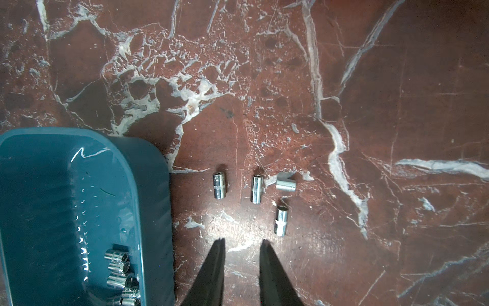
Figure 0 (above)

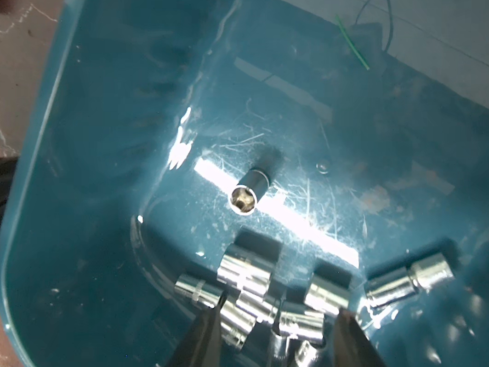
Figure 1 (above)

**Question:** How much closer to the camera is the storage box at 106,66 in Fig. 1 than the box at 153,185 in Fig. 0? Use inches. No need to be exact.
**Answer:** 2 in.

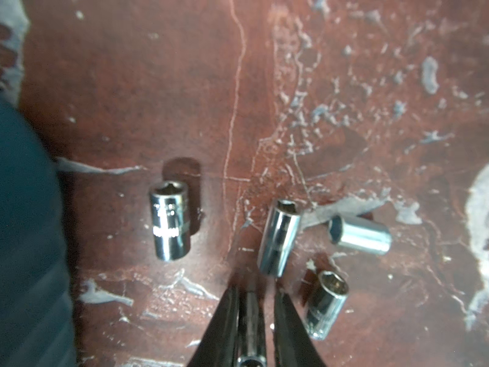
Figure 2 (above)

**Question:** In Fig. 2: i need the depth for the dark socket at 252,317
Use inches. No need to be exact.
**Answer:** 3 in.

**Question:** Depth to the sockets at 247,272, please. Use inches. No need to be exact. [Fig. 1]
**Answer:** 6 in.

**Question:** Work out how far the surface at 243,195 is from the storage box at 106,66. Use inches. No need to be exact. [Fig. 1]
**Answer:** 3 in.

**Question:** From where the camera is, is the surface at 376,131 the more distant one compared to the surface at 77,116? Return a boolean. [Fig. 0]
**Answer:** False

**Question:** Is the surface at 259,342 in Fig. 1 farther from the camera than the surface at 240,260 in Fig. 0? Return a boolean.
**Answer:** False

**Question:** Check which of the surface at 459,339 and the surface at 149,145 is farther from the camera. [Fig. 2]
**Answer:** The surface at 459,339.

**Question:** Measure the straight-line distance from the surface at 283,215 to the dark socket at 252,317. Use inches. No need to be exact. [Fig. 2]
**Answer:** 2 in.

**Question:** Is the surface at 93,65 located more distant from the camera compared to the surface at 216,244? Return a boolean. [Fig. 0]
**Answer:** True

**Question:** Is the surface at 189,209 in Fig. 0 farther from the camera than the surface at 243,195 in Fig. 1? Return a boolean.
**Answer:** True

